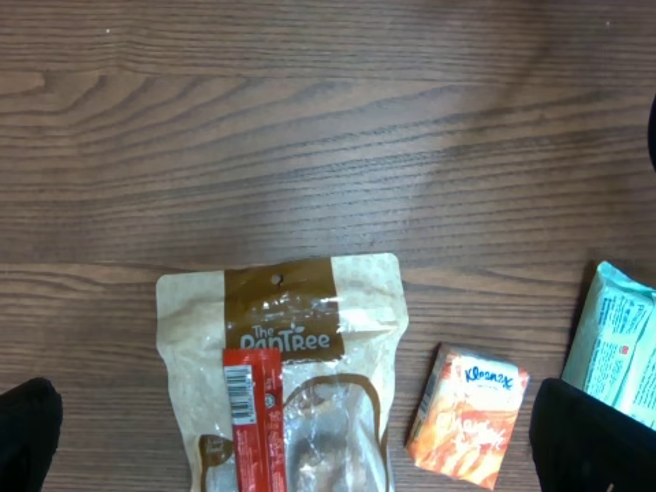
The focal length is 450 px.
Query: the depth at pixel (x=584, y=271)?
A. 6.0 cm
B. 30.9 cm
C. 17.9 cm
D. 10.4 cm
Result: B. 30.9 cm
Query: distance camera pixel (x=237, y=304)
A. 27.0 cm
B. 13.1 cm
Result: A. 27.0 cm
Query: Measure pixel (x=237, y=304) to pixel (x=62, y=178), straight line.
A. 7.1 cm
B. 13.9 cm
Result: B. 13.9 cm
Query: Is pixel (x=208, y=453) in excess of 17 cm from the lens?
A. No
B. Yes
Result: B. Yes
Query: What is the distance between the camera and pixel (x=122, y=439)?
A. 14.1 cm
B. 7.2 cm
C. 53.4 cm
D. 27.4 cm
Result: D. 27.4 cm
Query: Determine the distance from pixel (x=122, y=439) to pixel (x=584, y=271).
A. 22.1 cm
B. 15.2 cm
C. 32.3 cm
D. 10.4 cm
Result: C. 32.3 cm
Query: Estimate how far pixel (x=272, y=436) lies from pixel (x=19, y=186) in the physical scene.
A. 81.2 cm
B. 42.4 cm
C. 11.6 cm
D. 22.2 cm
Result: D. 22.2 cm
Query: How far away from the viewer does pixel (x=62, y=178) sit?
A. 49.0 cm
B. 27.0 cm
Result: B. 27.0 cm
